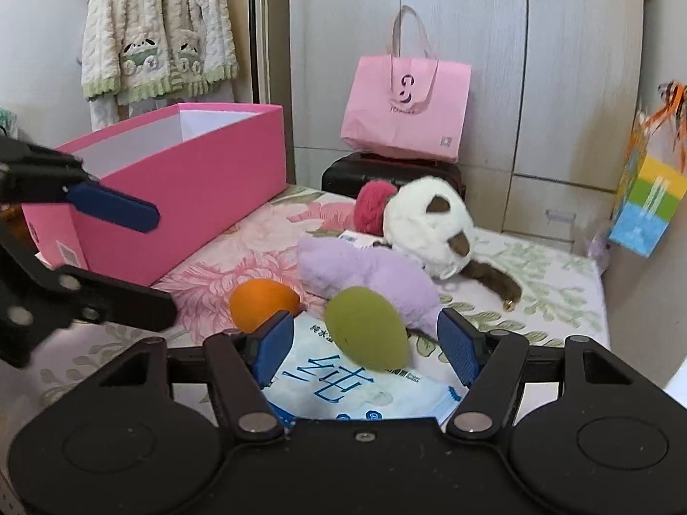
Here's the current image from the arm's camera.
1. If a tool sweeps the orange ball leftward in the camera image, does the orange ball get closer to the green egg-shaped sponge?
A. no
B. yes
A
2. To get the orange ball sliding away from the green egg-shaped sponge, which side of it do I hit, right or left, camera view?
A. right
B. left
A
